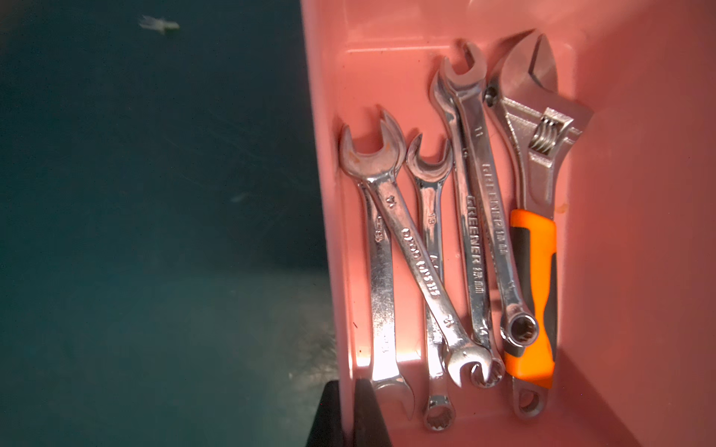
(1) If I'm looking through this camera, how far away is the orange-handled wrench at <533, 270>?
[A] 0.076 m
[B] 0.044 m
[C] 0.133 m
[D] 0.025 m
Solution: C
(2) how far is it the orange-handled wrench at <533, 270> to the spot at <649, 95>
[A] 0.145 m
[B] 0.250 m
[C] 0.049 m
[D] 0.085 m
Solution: D
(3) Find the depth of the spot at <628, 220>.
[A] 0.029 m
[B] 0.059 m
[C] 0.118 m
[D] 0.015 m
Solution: C
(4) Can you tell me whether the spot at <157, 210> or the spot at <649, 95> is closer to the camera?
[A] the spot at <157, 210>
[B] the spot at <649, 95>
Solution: B
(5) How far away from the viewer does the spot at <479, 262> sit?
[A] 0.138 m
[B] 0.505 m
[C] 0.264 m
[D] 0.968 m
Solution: A
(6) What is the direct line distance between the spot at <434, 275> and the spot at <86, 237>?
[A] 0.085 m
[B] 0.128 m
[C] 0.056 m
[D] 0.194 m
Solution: D
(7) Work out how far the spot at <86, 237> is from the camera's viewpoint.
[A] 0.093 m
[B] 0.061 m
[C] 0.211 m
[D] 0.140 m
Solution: D
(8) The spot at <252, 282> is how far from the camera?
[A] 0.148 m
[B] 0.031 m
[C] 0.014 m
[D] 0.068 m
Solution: A
